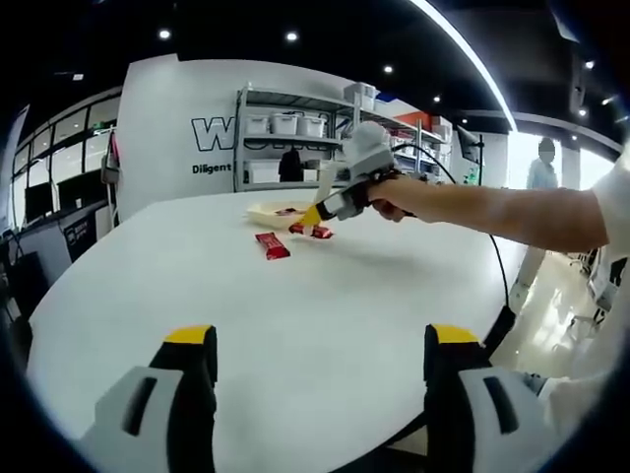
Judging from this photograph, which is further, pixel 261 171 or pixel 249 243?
pixel 261 171

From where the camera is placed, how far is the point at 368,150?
293 millimetres

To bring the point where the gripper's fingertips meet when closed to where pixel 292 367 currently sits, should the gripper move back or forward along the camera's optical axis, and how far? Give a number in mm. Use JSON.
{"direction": "forward", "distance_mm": 23}

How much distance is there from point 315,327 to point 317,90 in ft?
10.902

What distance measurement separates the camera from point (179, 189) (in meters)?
2.083

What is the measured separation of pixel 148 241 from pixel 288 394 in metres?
0.504

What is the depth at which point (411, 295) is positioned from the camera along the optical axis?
0.246m

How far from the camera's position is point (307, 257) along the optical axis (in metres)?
0.353

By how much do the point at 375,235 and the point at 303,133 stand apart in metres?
2.230

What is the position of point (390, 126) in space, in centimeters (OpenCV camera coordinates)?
(119.4, -187.2, 299.3)

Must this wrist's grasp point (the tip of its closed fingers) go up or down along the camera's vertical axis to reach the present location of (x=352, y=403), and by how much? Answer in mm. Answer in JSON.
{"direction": "down", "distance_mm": 68}

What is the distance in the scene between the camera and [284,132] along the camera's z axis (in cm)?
216.3

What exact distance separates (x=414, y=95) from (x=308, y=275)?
4.450 m

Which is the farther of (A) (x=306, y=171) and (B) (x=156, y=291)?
(A) (x=306, y=171)

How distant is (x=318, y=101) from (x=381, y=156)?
2.606m

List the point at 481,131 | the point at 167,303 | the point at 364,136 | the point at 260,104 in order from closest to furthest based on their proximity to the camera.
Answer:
1. the point at 167,303
2. the point at 364,136
3. the point at 260,104
4. the point at 481,131

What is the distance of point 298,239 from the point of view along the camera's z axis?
439 millimetres

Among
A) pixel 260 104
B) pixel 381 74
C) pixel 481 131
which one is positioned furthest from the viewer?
pixel 481 131

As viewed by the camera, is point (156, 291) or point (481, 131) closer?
point (156, 291)

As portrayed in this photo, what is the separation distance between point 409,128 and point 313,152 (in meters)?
1.709

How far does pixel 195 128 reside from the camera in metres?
1.951

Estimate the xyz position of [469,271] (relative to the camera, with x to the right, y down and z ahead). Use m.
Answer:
(0.270, 0.060, 0.301)

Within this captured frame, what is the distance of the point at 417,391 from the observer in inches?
4.53

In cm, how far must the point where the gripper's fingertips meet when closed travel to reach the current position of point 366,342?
8.4

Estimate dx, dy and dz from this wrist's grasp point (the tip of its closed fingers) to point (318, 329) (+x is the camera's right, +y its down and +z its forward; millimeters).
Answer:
(2, 40, 68)

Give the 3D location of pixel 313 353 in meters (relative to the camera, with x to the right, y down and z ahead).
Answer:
(-0.005, 0.101, 0.163)

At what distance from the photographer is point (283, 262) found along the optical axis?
33.5 centimetres
